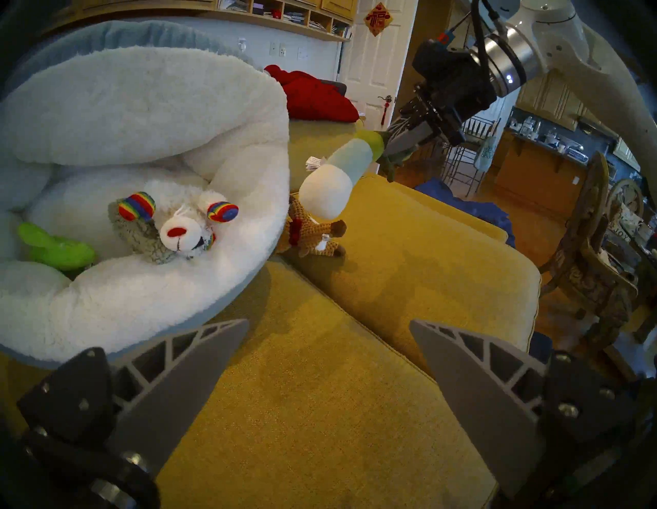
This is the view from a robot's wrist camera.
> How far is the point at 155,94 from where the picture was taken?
0.224 m.
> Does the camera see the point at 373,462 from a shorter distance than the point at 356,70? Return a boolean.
True
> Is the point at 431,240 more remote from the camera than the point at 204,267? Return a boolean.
True
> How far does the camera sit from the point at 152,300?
0.222 m.
